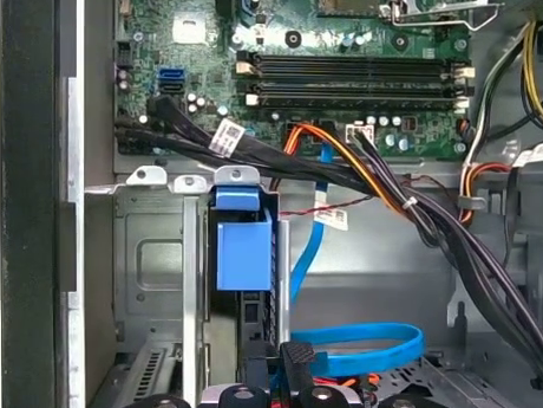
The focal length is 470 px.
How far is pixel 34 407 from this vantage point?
16.0cm

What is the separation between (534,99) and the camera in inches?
12.25

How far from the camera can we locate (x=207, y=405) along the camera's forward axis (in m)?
0.12

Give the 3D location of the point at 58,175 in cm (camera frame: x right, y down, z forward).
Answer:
(-7.5, -1.0, 16.0)

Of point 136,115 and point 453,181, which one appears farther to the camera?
point 453,181

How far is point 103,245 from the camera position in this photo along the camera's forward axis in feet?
0.96

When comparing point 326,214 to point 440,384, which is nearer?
point 326,214

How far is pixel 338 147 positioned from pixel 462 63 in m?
0.12

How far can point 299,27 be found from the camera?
0.32 m

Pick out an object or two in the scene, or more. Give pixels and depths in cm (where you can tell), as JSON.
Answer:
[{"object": "green circuit board", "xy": [341, 24], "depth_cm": 32.3}, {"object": "bright blue flat cable", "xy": [365, 360]}]

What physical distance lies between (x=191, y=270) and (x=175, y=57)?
182 millimetres

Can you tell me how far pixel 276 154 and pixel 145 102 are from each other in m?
0.11

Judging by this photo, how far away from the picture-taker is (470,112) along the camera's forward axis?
1.119 feet

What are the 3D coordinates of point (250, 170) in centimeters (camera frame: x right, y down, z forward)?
(-0.8, -1.3, 18.0)

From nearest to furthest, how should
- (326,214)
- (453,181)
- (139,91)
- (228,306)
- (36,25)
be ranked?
(36,25)
(228,306)
(326,214)
(139,91)
(453,181)

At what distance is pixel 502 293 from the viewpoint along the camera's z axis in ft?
0.88

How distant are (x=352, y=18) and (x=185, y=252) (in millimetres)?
223

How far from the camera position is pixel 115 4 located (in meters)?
0.30
